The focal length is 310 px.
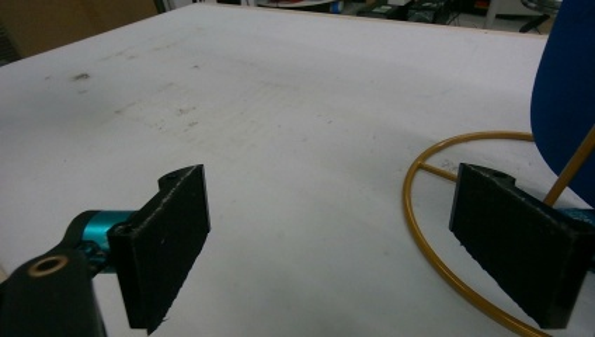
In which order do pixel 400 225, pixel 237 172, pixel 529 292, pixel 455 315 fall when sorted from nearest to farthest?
pixel 529 292 < pixel 455 315 < pixel 400 225 < pixel 237 172

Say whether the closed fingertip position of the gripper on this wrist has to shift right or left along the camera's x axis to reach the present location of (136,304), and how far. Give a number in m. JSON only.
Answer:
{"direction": "left", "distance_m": 0.043}

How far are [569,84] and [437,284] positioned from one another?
0.121 m

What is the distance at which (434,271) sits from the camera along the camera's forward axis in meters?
0.157

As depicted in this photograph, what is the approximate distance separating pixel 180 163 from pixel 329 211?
5.05 inches

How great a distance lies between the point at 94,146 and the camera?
274 millimetres

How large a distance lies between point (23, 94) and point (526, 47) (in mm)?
613

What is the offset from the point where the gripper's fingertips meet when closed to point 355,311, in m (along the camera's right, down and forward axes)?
(0.019, 0.062, 0.033)

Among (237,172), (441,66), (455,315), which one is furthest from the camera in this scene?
(441,66)

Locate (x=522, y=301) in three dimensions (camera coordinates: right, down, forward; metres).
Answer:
(0.056, 0.033, 0.075)

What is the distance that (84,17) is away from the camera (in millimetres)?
1330

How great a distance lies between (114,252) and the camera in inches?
2.46

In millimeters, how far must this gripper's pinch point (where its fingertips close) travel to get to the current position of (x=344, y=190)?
97

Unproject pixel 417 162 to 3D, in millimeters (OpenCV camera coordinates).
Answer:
(85, -4, 215)

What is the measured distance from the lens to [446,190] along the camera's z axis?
0.198 meters

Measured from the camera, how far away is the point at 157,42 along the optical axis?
0.487 m

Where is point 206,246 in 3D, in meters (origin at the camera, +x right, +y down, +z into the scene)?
(-0.054, 0.047, 0.181)

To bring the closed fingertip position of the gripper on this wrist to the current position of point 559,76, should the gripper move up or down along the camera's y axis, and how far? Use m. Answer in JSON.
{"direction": "up", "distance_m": 0.054}

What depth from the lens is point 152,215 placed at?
6.9cm

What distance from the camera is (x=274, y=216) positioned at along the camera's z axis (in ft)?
0.637

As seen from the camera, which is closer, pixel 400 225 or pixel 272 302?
pixel 272 302

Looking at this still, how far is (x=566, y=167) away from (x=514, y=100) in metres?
0.138

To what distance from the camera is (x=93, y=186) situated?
0.233 m

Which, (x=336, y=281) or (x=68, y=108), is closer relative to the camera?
(x=336, y=281)

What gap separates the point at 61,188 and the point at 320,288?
0.214 metres

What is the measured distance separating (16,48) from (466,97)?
1.659 metres

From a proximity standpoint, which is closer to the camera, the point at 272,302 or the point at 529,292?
the point at 529,292
